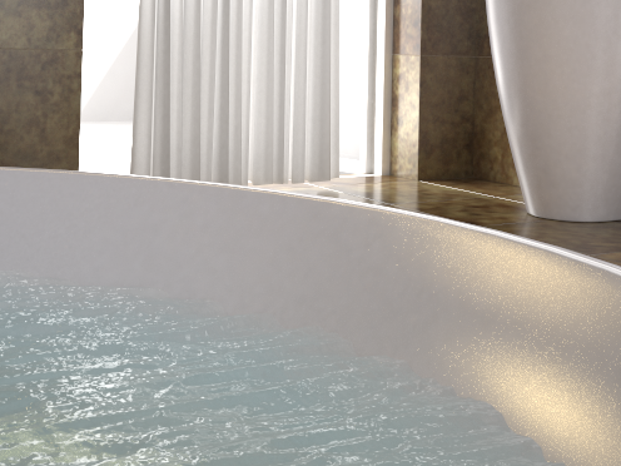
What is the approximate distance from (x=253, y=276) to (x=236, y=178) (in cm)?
147

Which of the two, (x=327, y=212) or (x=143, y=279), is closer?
(x=327, y=212)

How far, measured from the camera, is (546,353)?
96 cm

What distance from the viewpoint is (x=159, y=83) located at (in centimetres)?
260

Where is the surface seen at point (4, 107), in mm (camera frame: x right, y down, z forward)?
(-704, -287, 2486)

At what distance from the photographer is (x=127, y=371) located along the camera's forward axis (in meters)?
1.06

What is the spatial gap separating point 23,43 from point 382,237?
1536 millimetres

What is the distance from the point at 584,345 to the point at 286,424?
0.83ft

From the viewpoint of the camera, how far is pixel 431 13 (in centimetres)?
306

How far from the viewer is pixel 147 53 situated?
8.44 ft

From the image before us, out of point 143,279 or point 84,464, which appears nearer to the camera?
point 84,464

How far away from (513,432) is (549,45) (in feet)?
5.08

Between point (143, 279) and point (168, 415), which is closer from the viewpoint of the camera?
point (168, 415)

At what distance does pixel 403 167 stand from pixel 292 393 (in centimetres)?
221

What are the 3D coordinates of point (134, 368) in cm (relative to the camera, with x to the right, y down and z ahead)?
(-16, 12, 106)

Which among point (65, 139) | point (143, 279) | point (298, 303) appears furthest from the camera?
point (65, 139)

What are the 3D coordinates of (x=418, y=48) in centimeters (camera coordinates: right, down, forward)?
(31, -52, 307)

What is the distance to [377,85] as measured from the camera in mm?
3207

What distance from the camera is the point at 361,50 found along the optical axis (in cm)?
325

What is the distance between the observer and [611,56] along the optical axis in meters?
2.33

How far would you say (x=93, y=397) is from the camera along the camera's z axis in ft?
3.21

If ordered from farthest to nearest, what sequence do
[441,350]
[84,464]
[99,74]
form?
[99,74] → [441,350] → [84,464]

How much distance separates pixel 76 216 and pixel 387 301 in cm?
49
